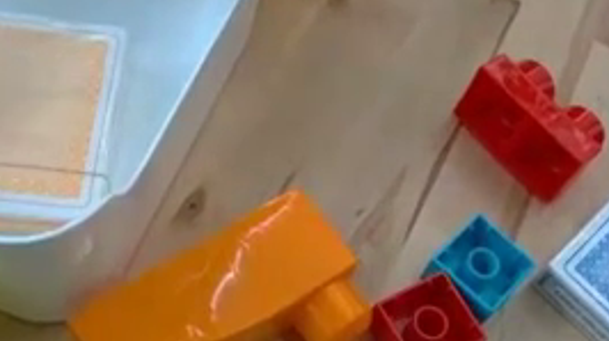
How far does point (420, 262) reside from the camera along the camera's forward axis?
1.010 ft

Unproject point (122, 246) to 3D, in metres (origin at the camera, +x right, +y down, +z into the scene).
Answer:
(-0.063, 0.027, 0.265)

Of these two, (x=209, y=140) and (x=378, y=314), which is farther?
(x=209, y=140)

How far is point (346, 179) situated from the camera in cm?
32.5

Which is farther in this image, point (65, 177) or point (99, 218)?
point (65, 177)

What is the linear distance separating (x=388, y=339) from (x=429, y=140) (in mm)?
108

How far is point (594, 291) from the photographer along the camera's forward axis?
11.44 inches

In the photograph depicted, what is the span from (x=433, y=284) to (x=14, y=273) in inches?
5.70

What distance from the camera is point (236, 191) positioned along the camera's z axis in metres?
0.314

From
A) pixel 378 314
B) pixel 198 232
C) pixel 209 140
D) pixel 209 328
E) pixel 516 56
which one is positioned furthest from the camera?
pixel 516 56

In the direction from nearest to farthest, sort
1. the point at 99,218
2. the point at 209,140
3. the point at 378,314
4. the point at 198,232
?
1. the point at 99,218
2. the point at 378,314
3. the point at 198,232
4. the point at 209,140

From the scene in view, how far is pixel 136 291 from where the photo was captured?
0.839ft

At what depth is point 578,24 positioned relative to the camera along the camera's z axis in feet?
1.315

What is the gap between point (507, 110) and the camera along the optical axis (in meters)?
0.326

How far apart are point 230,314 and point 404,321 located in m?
0.066

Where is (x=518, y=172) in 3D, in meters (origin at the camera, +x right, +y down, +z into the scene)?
(0.099, 0.001, 0.336)

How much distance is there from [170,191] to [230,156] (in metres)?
0.030

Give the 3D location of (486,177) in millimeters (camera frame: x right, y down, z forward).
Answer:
(84, 3, 337)

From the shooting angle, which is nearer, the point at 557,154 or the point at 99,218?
the point at 99,218

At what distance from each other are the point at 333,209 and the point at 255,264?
0.061 m

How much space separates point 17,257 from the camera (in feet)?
0.709

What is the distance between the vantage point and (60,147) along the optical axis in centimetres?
28.6

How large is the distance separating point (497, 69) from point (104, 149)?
169mm
